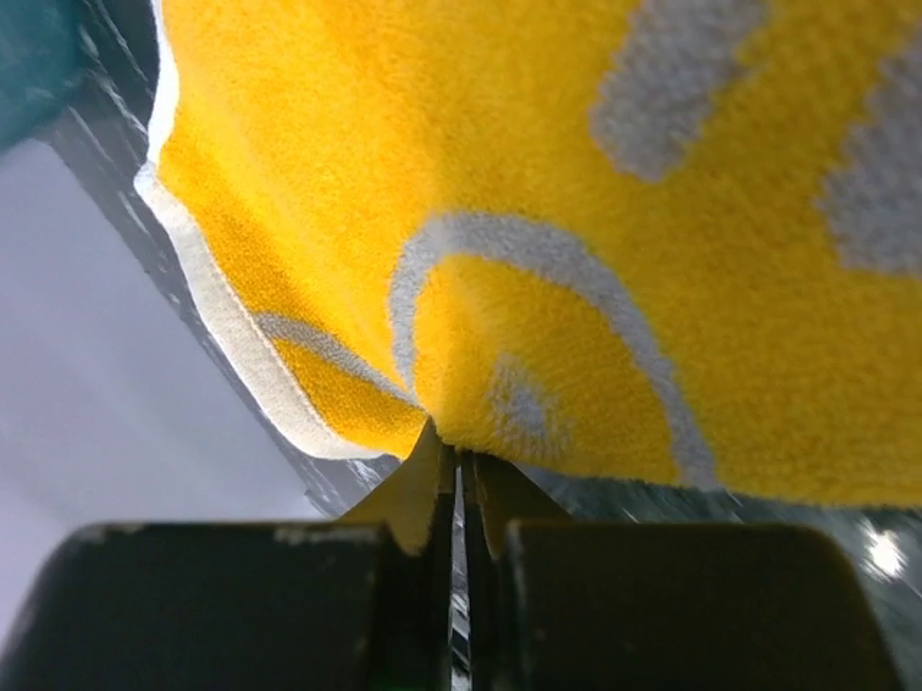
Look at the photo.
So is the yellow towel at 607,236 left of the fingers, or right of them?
right
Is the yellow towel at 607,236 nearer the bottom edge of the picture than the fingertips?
no
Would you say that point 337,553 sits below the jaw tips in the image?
yes
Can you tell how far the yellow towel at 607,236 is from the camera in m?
0.073 m
